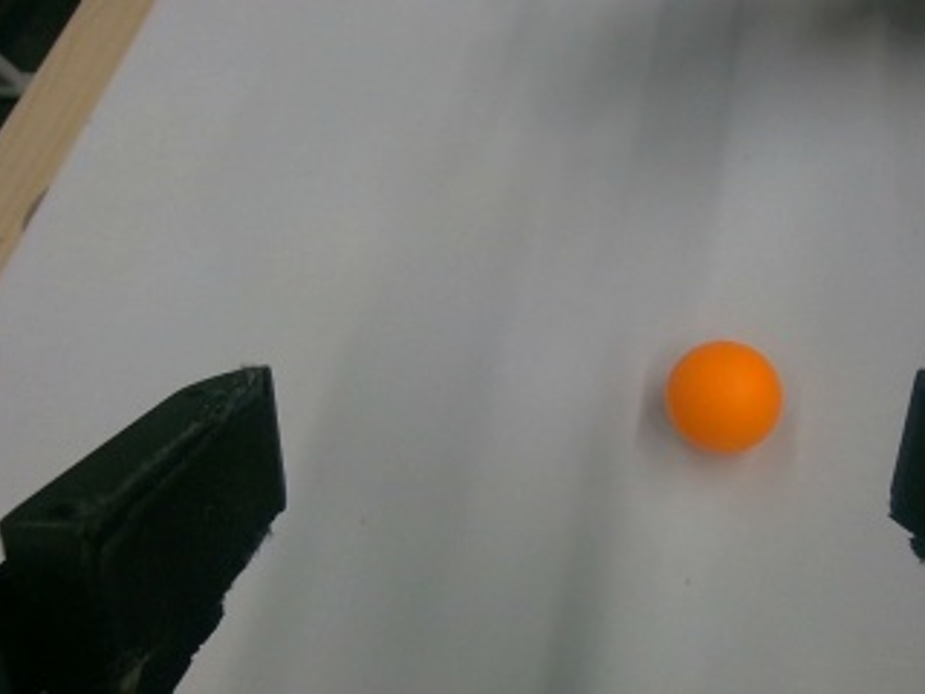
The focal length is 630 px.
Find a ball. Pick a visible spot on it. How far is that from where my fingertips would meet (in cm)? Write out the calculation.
Where the fingertips would meet: pixel (585, 388), depth ≈ 11.4 cm
Ball: pixel (724, 397), depth ≈ 21.4 cm
Forward = object depth - fingertip depth = 21.4 - 11.4 = 10.0 cm
Right of the fingertips ≈ 5.6 cm
Down from the fingertips ≈ 1.0 cm
Straight-line distance = √(forward² + right² + down²) = √(10.0² + 5.6² + 1.0²) = 11.5 cm
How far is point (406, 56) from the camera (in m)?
0.351
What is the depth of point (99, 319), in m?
0.316
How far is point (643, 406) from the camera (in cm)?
25.2
